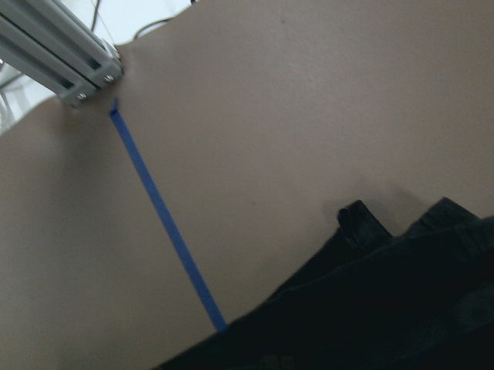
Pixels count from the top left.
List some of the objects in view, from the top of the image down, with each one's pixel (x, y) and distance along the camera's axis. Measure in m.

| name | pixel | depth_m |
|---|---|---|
| blue tape strip | [177, 241] | 0.295 |
| black cloth | [370, 298] | 0.242 |

